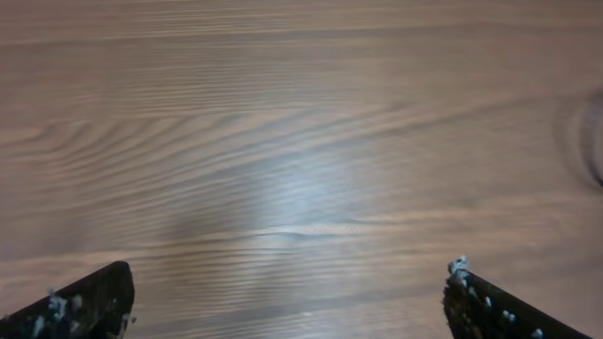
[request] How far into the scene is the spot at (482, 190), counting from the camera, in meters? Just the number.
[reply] 0.364
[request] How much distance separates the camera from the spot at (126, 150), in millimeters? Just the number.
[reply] 315
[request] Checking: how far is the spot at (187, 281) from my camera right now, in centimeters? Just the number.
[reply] 30.1
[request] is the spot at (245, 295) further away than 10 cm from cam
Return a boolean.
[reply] true
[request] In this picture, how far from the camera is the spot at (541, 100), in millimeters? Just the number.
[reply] 399
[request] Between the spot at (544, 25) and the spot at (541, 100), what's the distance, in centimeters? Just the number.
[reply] 10.5
